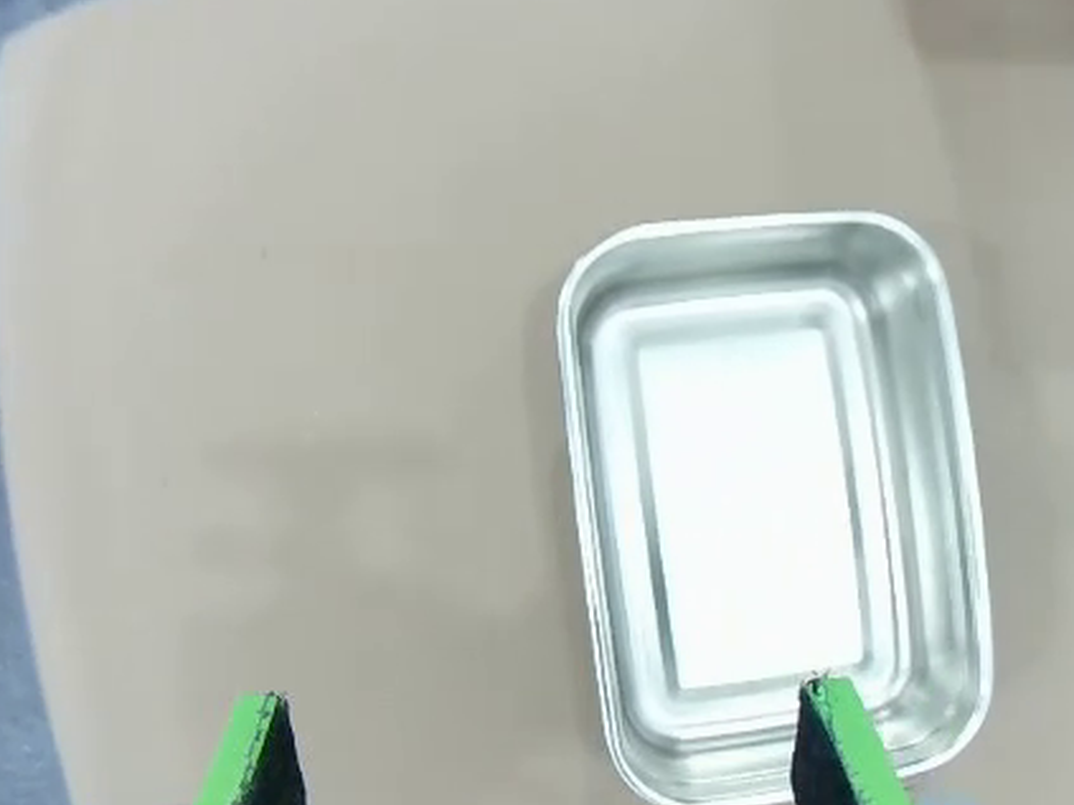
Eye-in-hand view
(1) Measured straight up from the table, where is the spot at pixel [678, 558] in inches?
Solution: It's 0.0 inches up.
